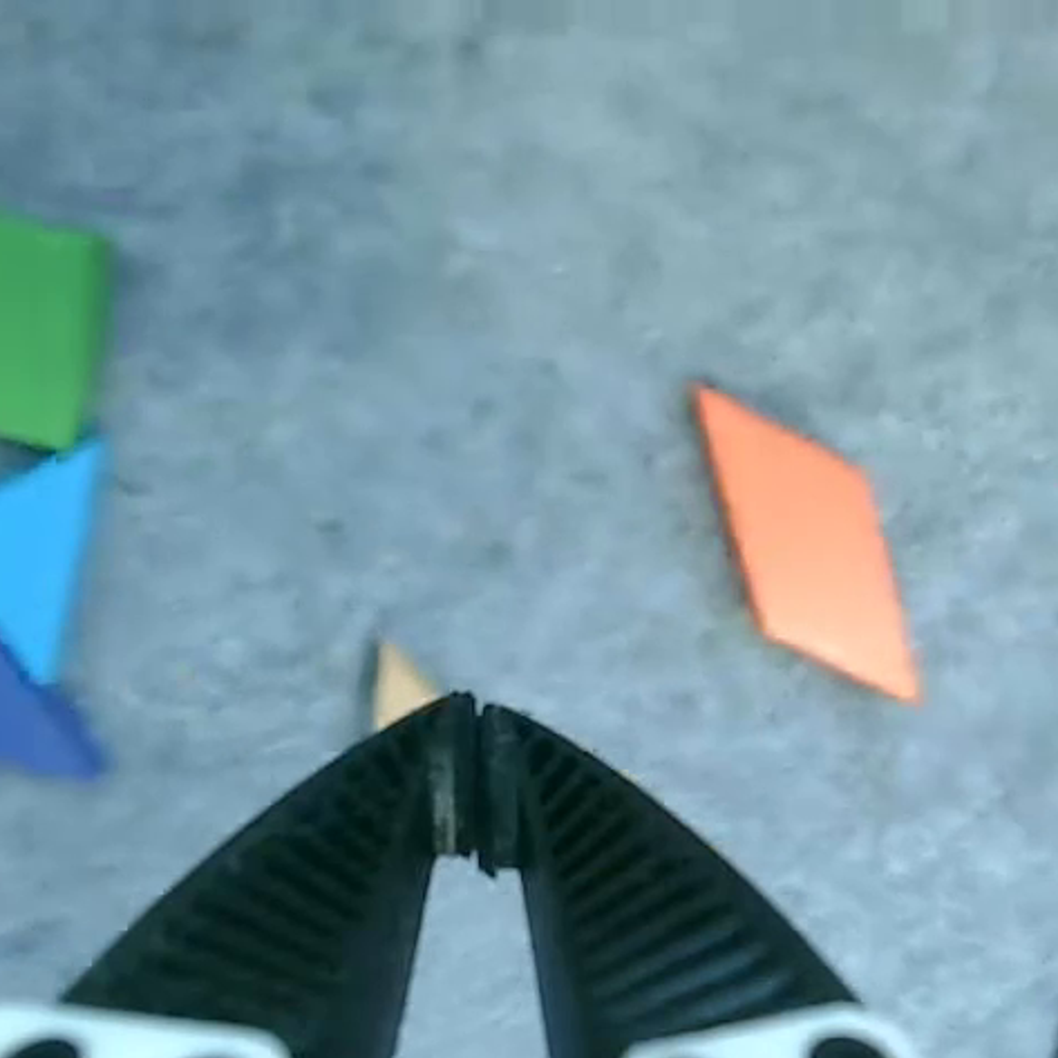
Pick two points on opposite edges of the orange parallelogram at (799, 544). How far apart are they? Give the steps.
Actual size ≈ 2.7 cm
Edges: (734, 563), (881, 522)
Size in pixels = √((881 − 734)² + (563 − 522)²) = 153 px
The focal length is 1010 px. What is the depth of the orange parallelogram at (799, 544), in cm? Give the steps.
Depth = focal length × actual size ÷ size in pixels = 1010 × 2.7 ÷ 153 = 17.8 cm
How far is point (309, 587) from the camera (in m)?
0.187
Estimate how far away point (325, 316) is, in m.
0.173
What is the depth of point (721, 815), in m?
0.206
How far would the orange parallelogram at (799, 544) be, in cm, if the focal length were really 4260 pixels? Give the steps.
Depth = focal length × actual size ÷ size in pixels = 4260 × 2.7 ÷ 153 = 75.2 cm
